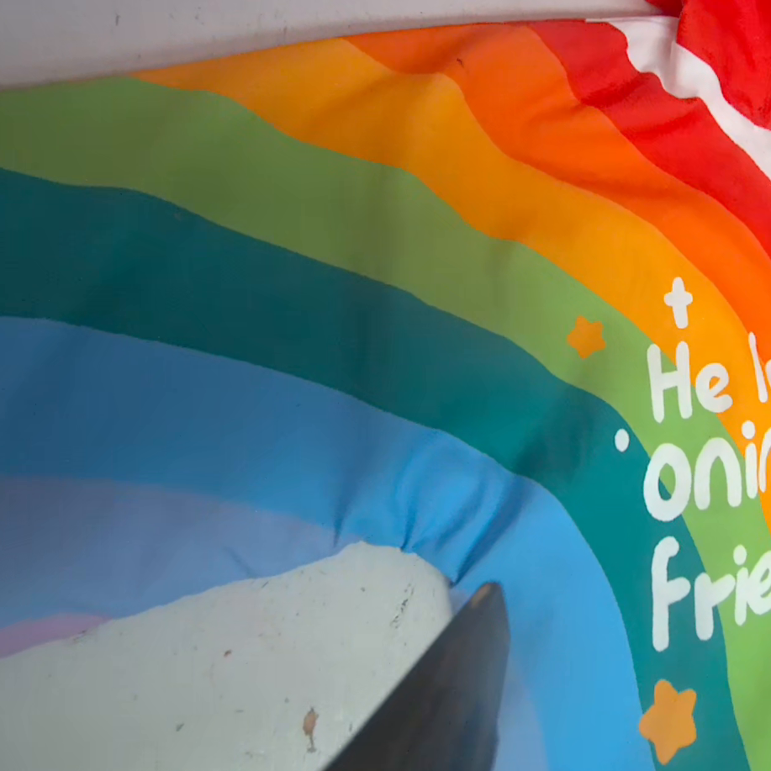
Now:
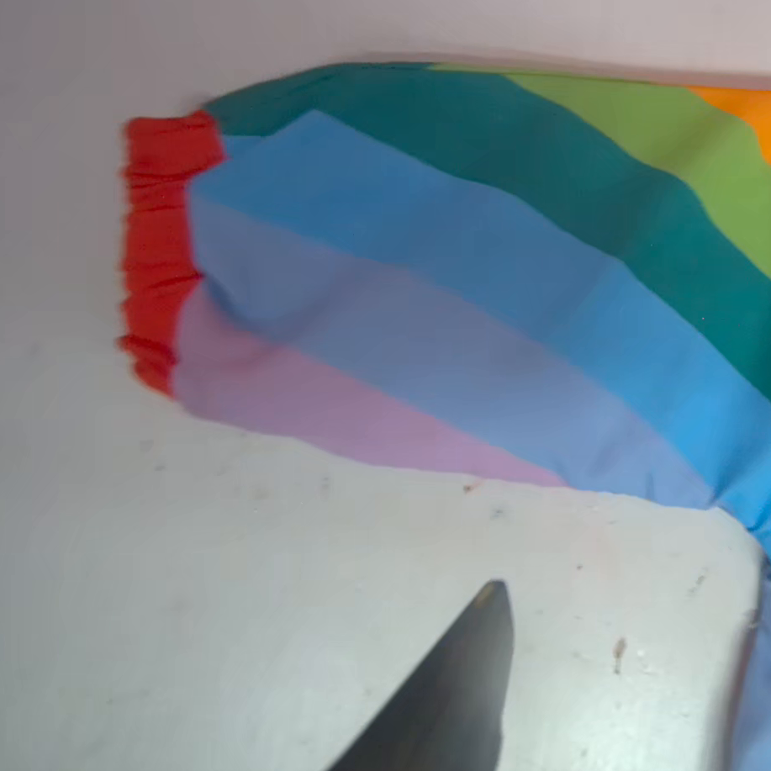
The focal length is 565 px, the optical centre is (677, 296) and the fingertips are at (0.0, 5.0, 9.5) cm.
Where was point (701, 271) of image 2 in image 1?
[222, 290]
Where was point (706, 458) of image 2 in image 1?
[312, 499]
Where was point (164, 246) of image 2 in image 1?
out of view
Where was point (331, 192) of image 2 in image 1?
out of view
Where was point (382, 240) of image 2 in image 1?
out of view
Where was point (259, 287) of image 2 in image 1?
out of view
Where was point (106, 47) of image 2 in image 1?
out of view
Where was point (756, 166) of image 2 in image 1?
[268, 142]
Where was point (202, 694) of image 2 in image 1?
out of view
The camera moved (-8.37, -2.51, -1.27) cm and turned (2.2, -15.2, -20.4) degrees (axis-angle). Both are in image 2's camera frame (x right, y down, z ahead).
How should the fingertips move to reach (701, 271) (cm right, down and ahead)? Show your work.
In image 1: (222, 290)
Lens distortion: small
Without the rotation = (222, 290) rotated by (-2.2, 15.2, 20.4) degrees = (450, 200)
Shift in x = 450 - 701 = -251 px
Pixels from centre = 450 - 677 = -227 px
Depth = (focal length · move right - pixels from centre · move ahead) / shift = (565 · (-8.37) - (-227) · (-1.27)) / (-251) = (-4729.05 - 288.29) / (-251) = -5017.34 / (-251) = 20.0 cm
Right of the camera = (x - centre x) · depth / focal length = (701 - 677) · 20.0 / 565 = 0.8 cm
Down from the camera = (y - centre y) · depth / focal length = (271 - 296) · 20.0 / 565 = -0.9 cm
From the fingertips = (right, down, depth) - fingertips = (0.8, -0.9, 20.0) - (0.0, 5.0, 9.5) = (0.8, -5.9, 10.5) cm
Between the fingers? no
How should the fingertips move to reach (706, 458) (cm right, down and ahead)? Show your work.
In image 1: (312, 499)
Lens distortion: small
Without the rotation = (312, 499) rotated by (-2.2, 15.2, 20.4) degrees = (449, 396)
Shift in x = 449 - 706 = -257 px
Pixels from centre = 449 - 677 = -228 px
Depth = (focal length · move right - pixels from centre · move ahead) / shift = (565 · (-8.37) - (-228) · (-1.27)) / (-257) = (-4729.05 - 289.56) / (-257) = -5018.61 / (-257) = 19.5 cm
Right of the camera ≈ 1.0 cm
Down from the camera ≈ 5.2 cm
From the fingertips = (right, down, depth) - fingertips = (1.0, 5.2, 19.5) - (0.0, 5.0, 9.5) = (1.0, 0.2, 10.0) cm
Between the fingers? no
